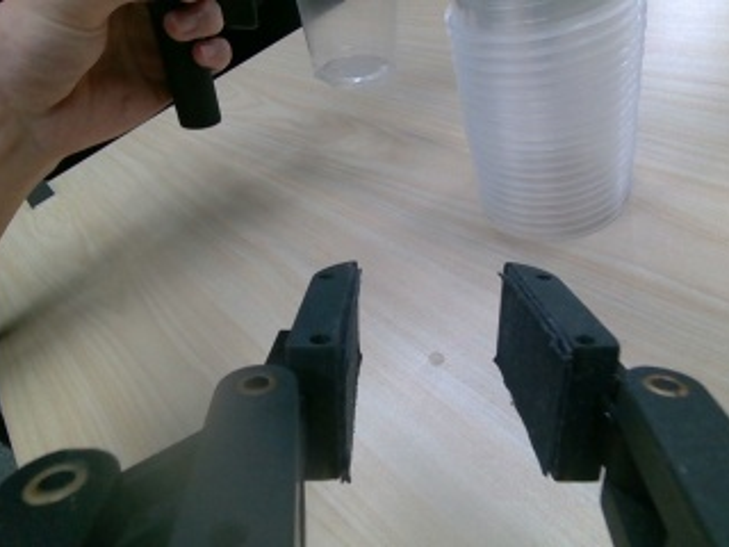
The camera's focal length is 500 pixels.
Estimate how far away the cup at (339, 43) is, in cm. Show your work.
Real size ≈ 4.7 cm
Edge pixels: (308, 43), (395, 43)
Size in the image = 395 - 308 = 87 px
Depth = focal length × real size / size in the image = 500 × 4.7 / 87 = 27.0 cm
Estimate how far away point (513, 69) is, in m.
0.172
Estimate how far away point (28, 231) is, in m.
0.377
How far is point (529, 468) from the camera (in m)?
0.157
